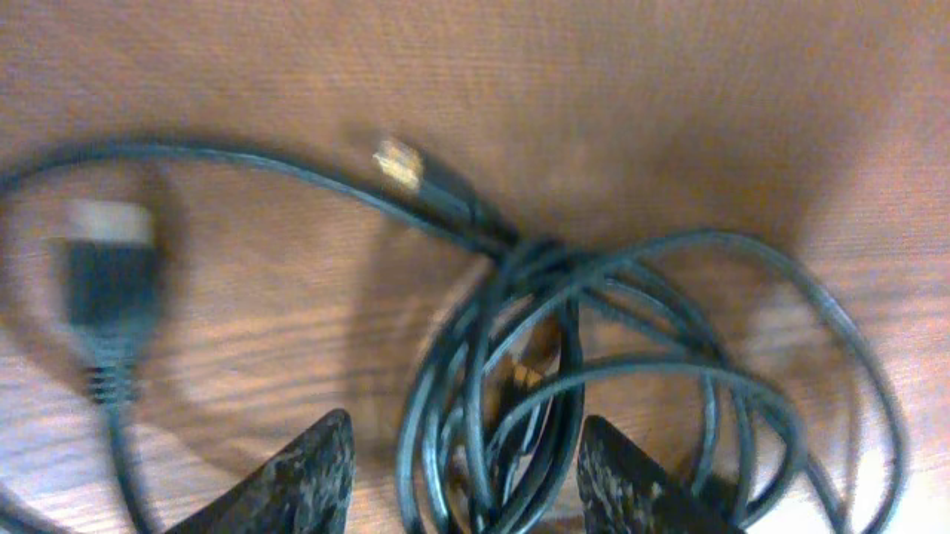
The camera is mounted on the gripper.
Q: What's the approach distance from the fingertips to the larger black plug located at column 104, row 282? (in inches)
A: roughly 1.9 in
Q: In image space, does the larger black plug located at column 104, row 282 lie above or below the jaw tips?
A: above
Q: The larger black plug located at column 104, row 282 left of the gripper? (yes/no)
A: yes
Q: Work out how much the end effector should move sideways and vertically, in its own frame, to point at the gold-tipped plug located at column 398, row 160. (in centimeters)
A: 2.6 cm to the left, 3.3 cm up
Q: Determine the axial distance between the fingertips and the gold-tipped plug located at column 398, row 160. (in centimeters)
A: roughly 9.1 cm
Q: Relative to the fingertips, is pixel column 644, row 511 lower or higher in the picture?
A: lower
